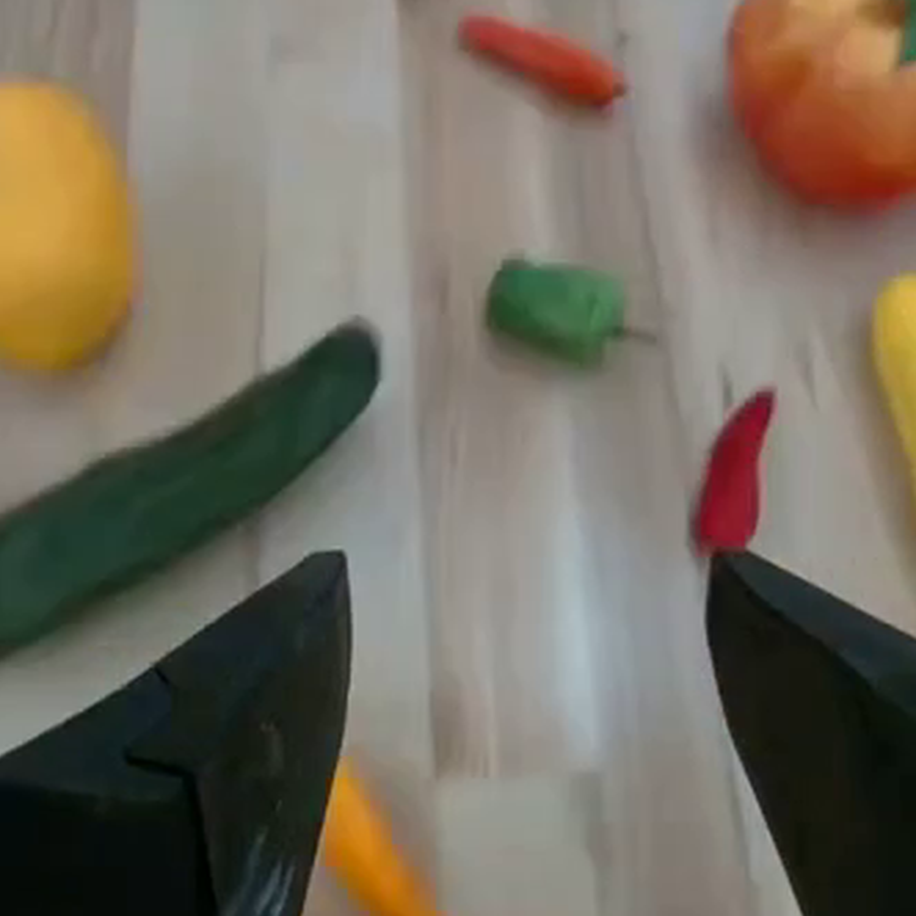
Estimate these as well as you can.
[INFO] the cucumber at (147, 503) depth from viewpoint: 8 inches
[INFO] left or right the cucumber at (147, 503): left
